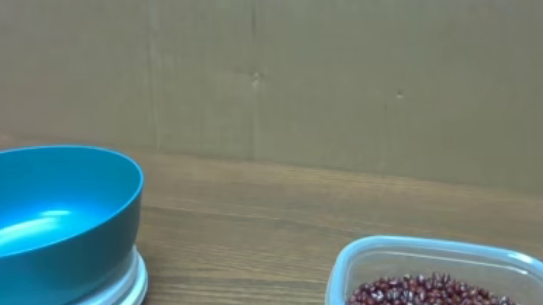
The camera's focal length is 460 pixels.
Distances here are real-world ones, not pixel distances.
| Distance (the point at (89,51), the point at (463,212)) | 543 mm. |
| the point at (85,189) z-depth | 416 mm. |
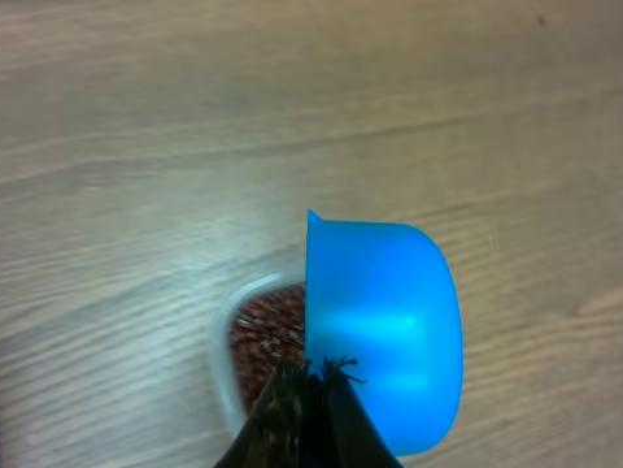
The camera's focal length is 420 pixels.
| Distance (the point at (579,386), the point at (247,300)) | 315 mm. |
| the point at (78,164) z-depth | 330 mm. |
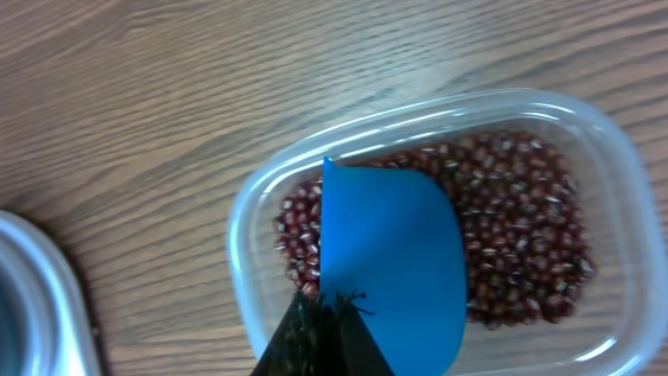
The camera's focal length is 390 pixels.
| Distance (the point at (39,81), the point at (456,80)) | 275 mm. |
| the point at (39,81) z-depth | 260 mm. |
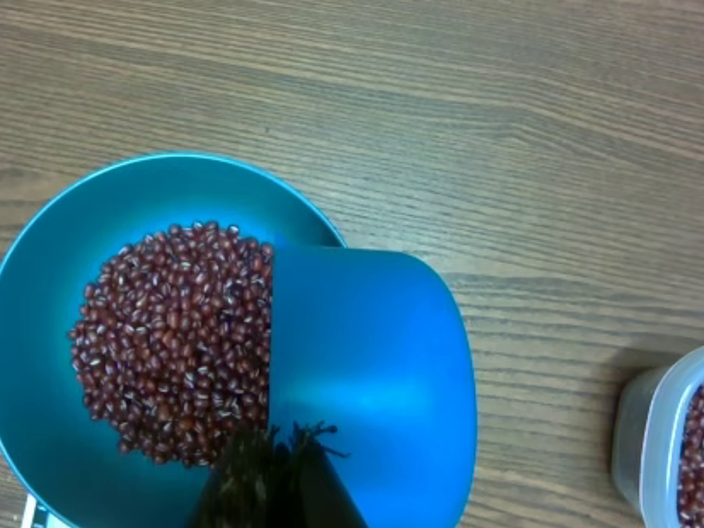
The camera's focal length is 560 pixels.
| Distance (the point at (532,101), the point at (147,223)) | 250 mm. |
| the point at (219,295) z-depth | 269 mm. |
